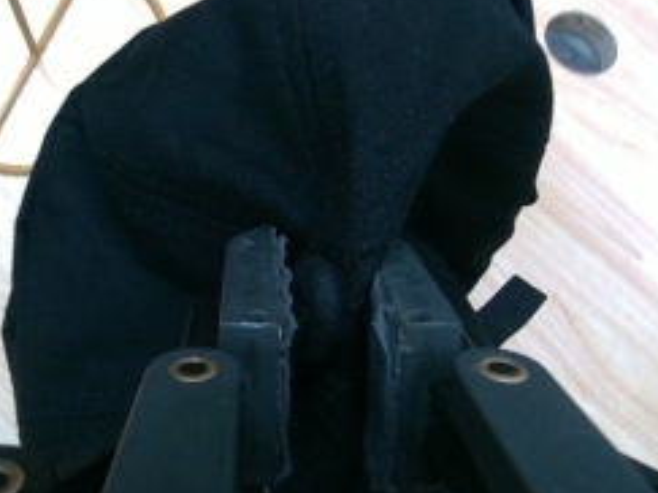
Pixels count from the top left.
[request] Camera-to-disc range? Report lengths in millimetres. Roughly is fine. Tell me briefly.
[reply] Maybe 390 mm.
[request] Say the depth of the black cap. Report lengths in millimetres. Roughly is fine. Tell me briefly.
[reply] 99 mm or so.
[request] Looking at the disc, how wide is it? Report lengths in millimetres. Roughly is fine. Tell me briefly.
[reply] I'd say 49 mm.
